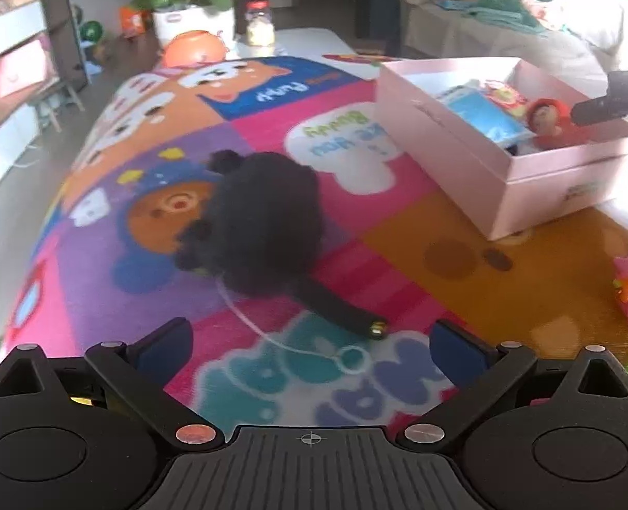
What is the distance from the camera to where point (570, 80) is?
2.538 ft

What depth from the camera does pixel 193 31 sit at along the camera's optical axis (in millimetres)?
769

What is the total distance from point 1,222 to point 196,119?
1.34 meters

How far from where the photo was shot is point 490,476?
4.9 centimetres

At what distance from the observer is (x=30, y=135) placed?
5.132ft

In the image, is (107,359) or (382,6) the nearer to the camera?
(107,359)

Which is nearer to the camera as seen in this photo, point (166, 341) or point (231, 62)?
point (166, 341)

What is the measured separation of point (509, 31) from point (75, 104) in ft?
7.51

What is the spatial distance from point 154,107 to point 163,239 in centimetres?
23.0

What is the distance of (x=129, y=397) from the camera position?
70mm

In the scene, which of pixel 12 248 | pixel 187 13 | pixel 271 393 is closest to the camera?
pixel 271 393

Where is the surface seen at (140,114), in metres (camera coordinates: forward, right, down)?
(0.400, -0.205, -0.162)

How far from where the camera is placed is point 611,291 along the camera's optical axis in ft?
0.69

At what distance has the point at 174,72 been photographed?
1.635 feet

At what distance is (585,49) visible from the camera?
978 millimetres

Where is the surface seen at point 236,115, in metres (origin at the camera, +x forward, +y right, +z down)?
(0.375, -0.080, -0.143)

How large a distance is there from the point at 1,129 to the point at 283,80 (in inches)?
68.68

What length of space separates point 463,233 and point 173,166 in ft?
0.78

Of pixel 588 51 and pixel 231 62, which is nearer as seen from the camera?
pixel 231 62

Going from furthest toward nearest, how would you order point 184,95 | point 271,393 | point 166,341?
point 184,95 → point 271,393 → point 166,341

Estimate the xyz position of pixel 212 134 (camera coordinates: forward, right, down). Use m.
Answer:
(0.347, -0.097, -0.114)

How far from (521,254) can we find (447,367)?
0.533ft

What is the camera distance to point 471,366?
105mm
